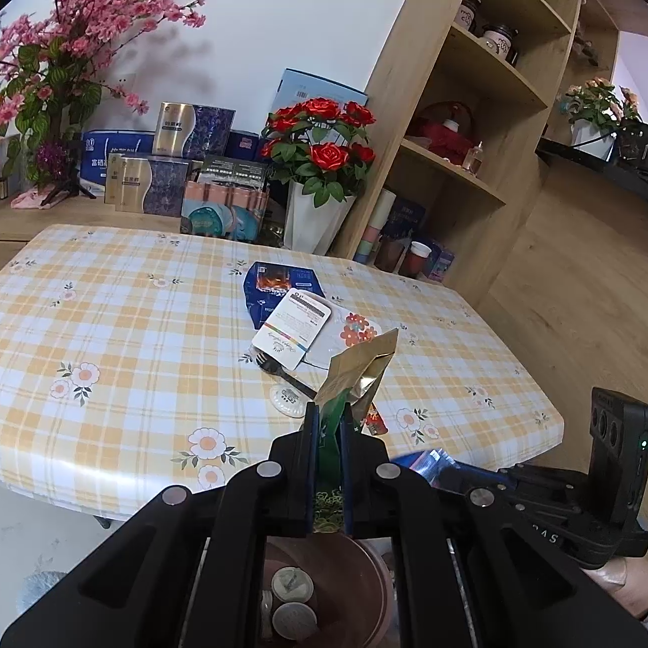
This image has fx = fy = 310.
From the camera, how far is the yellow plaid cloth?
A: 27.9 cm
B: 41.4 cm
A: 27.9 cm

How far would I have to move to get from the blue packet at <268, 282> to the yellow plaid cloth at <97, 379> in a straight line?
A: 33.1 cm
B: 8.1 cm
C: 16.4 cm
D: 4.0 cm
A: 33.1 cm

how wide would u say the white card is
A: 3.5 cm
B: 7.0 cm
B: 7.0 cm

